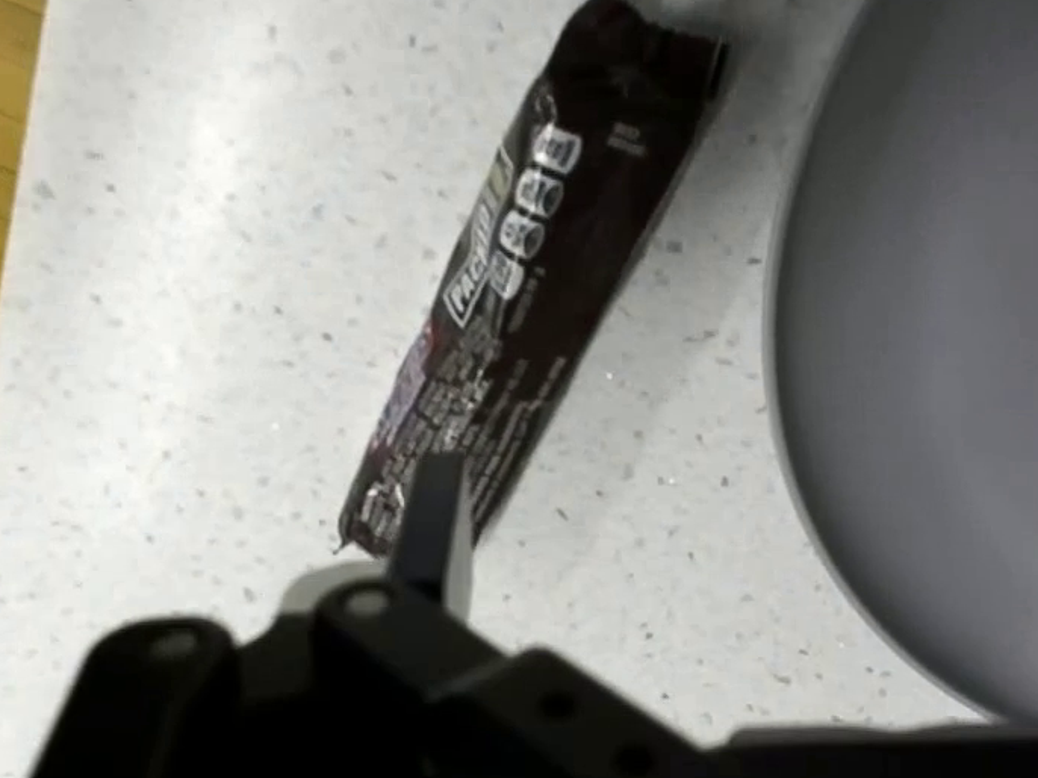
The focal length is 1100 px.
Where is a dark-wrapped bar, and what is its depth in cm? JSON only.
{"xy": [540, 273], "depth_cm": 20.1}
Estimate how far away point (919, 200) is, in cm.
21.5
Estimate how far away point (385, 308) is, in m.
0.240
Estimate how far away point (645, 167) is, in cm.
19.6
